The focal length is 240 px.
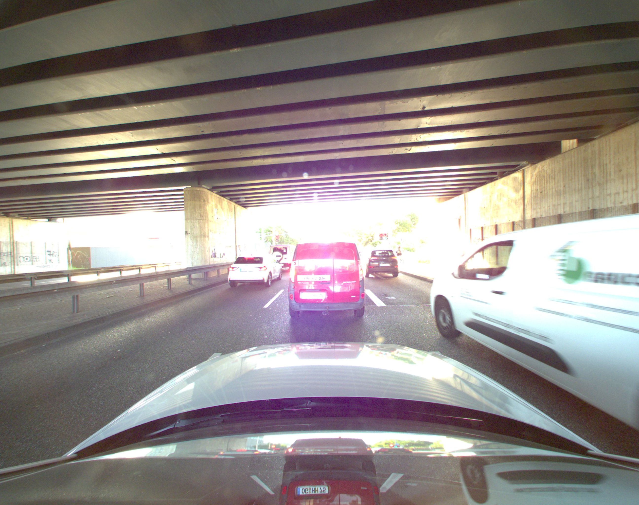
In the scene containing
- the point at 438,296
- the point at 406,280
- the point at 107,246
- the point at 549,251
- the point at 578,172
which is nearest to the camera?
the point at 549,251

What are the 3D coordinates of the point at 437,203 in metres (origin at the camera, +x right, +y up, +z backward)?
(8.92, 3.68, -18.84)

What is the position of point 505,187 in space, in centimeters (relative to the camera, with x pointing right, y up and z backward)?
(854, 295, -1123)

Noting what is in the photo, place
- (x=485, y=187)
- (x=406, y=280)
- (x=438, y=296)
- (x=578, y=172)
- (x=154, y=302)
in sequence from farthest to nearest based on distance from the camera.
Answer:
(x=485, y=187), (x=406, y=280), (x=578, y=172), (x=154, y=302), (x=438, y=296)

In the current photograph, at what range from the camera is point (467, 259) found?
3658 mm

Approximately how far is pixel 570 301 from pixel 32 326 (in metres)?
8.15

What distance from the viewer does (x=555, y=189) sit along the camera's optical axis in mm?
8840

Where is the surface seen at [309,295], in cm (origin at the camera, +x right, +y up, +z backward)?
(-30, -94, -516)

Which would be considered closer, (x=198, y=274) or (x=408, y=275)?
(x=198, y=274)

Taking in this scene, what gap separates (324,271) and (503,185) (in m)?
11.1

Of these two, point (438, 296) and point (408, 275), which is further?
point (408, 275)

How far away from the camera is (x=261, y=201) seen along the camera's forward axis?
58.3 feet

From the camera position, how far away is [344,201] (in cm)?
1875

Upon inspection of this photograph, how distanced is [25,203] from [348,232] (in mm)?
63404

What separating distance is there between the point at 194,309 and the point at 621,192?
12.5m

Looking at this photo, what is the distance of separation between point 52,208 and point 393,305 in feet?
85.1

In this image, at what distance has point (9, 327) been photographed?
14.6 feet

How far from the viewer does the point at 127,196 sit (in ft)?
49.8

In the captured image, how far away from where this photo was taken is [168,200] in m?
16.8

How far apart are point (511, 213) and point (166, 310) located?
45.6 ft

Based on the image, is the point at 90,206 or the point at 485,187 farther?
the point at 90,206

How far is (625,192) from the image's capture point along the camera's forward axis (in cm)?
675

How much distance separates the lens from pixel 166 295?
25.5ft
